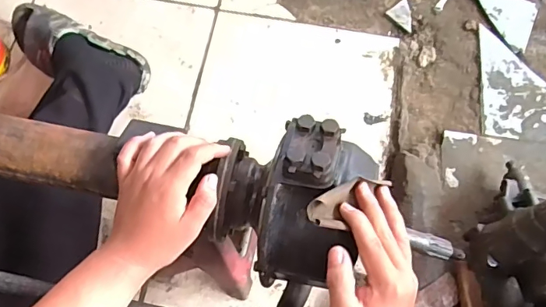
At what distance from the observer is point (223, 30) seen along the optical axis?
0.996 metres

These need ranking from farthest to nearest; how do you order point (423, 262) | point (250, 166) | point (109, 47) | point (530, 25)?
point (530, 25) > point (109, 47) > point (423, 262) > point (250, 166)

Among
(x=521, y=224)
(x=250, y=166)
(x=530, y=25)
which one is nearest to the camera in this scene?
(x=250, y=166)

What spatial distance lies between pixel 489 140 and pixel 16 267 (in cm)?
81.2

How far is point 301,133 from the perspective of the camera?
483 mm

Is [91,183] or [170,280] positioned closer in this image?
[91,183]

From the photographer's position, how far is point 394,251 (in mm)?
451

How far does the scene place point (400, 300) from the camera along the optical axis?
433 millimetres

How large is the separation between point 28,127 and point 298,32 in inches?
24.14

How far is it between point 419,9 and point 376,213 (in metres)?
0.707

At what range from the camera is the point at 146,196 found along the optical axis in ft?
1.540

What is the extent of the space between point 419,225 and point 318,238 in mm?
409

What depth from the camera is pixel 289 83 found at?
95.6cm

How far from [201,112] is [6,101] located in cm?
39.2

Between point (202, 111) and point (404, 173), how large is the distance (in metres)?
0.406

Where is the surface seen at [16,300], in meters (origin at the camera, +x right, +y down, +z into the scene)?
(-0.257, 0.147, 0.465)

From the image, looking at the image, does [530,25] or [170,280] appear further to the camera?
[530,25]

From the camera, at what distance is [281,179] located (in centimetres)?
47.8

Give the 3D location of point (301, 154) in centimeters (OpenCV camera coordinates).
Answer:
(2.7, 0.1, 45.7)

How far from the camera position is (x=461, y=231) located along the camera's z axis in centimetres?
82.6

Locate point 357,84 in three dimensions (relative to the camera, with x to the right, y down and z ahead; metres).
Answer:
(0.171, -0.140, 0.959)

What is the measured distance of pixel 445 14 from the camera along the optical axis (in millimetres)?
1025

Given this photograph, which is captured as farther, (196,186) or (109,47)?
(109,47)
